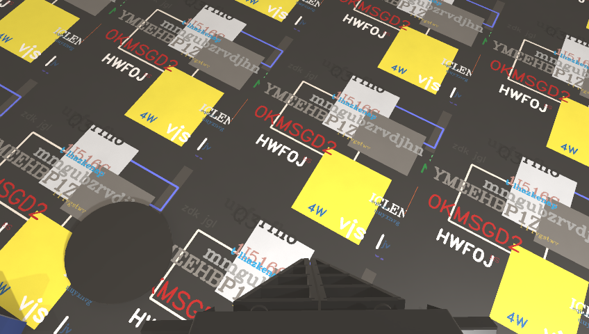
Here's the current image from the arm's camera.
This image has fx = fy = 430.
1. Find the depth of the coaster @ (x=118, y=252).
40.7cm
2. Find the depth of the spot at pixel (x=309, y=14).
56.2cm
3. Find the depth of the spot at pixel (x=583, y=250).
43.9cm
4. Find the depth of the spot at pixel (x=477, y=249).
43.3cm
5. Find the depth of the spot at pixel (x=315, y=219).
43.7cm
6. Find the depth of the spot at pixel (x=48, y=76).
49.6cm
